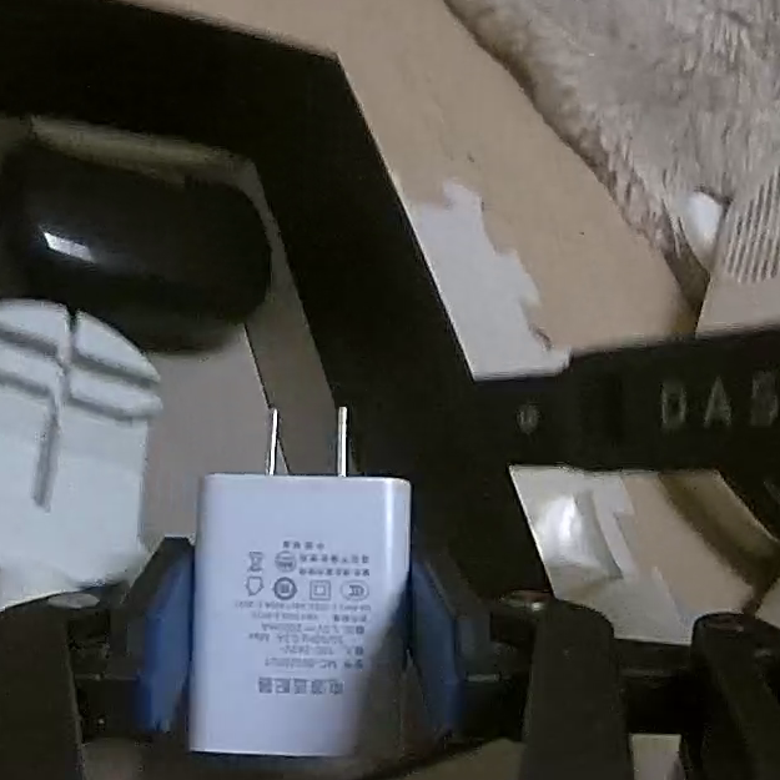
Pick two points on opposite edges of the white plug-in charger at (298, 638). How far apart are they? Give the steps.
Physical size ≈ 4.3 cm
Opposite edges: (295, 755), (304, 476)
Size in pixels = √((304 - 295)² + (755 - 476)²) = 279 px
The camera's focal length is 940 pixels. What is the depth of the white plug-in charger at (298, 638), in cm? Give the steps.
Distance = focal length × physical size / size in pixels = 940 × 4.3 / 279 = 14.5 cm
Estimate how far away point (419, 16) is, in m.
0.46
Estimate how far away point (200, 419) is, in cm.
24.1
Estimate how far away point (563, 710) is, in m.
0.08
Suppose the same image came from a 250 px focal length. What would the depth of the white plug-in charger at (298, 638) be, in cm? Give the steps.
Distance = focal length × physical size / size in pixels = 250 × 4.3 / 279 = 3.9 cm
